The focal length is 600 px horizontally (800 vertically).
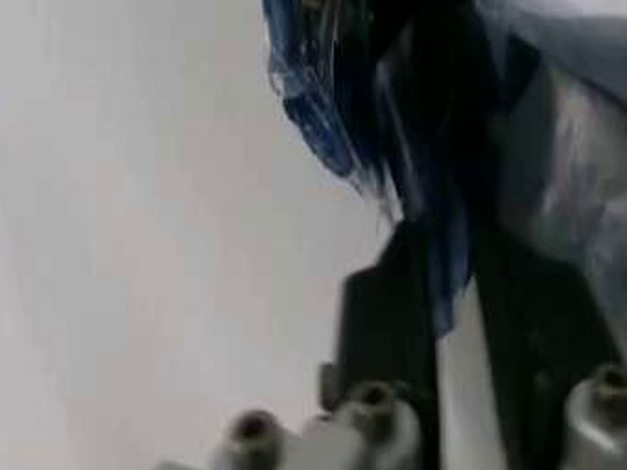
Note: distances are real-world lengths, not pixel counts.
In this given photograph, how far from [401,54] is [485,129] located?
0.069 ft

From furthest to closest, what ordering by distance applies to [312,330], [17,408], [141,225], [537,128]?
1. [17,408]
2. [141,225]
3. [312,330]
4. [537,128]

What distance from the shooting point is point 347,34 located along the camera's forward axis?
128 mm

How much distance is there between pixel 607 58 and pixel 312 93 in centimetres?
6.2

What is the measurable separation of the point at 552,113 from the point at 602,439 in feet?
0.193

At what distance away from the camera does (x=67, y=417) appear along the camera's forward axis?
0.436 metres

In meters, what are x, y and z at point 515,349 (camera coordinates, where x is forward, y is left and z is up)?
(0.094, -0.033, -0.014)

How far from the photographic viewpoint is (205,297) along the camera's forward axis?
10.26 inches

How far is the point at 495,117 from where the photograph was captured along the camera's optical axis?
0.120m

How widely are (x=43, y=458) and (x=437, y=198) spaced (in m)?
0.477

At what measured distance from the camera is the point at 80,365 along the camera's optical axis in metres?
0.392

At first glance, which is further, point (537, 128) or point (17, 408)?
point (17, 408)

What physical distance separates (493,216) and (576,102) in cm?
2.4

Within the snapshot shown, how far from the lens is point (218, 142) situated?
22.6cm

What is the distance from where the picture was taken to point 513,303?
100mm

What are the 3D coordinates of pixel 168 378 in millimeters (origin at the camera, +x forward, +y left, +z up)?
(306, 71, -53)

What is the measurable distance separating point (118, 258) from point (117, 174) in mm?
37

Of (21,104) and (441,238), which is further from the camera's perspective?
(21,104)

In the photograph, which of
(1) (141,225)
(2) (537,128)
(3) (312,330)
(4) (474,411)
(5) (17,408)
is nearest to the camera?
(2) (537,128)

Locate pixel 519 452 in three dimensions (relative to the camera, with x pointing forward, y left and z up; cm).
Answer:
(8.9, -3.2, -2.5)

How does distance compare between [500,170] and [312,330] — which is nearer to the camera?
[500,170]

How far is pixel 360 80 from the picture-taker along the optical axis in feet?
0.422

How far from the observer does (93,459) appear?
42.2cm
